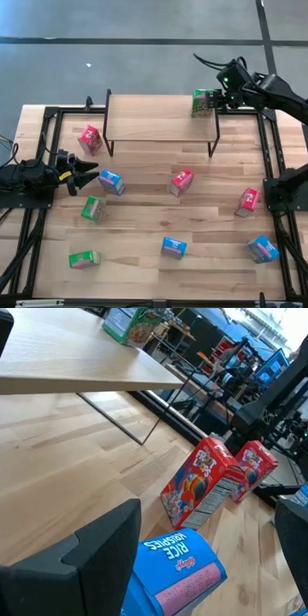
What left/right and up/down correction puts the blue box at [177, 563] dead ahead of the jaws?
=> Left by 15 mm, down by 43 mm.
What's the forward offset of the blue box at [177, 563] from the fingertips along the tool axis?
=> Roughly 22 mm.
